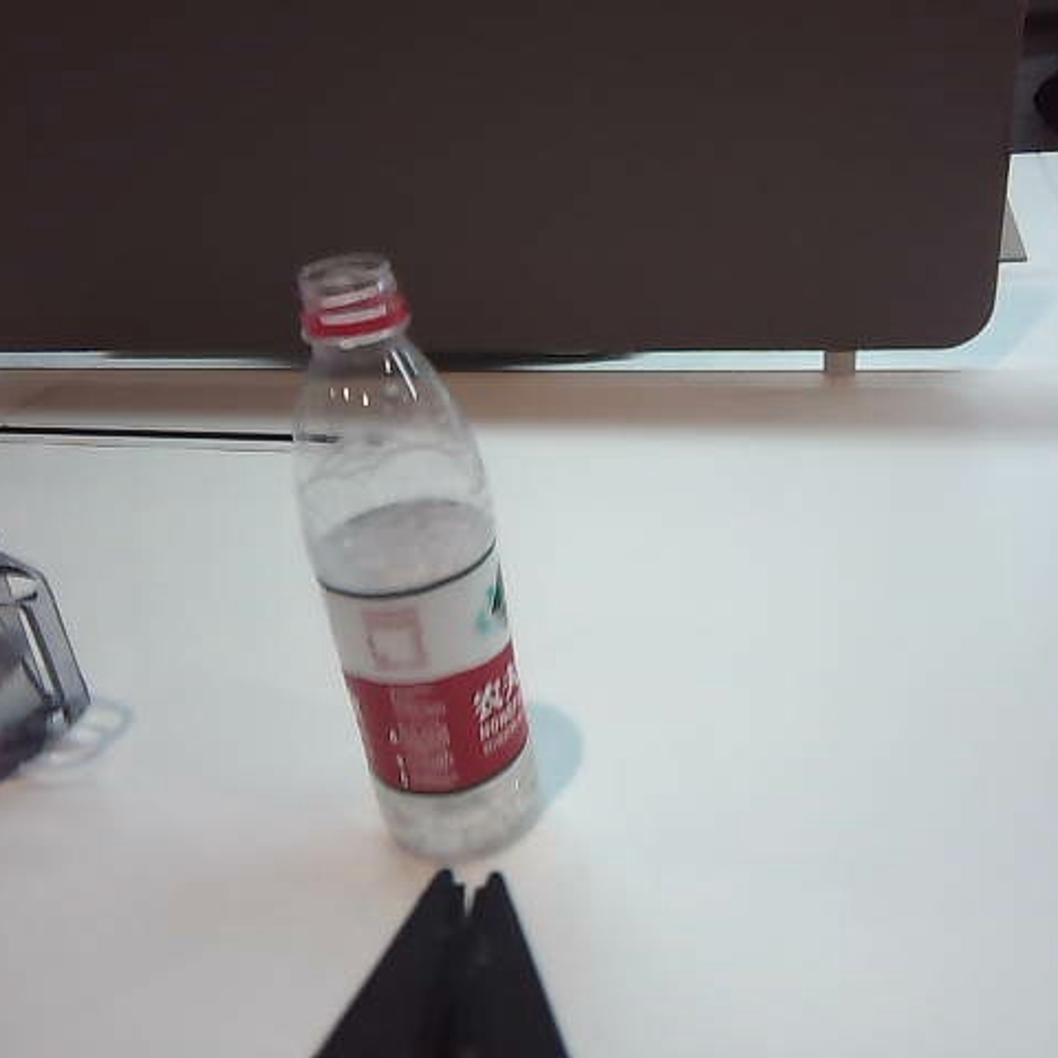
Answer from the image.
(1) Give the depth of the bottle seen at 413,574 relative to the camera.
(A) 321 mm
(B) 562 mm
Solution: (A) 321 mm
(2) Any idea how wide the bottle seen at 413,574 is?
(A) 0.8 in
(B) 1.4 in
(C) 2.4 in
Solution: (C) 2.4 in
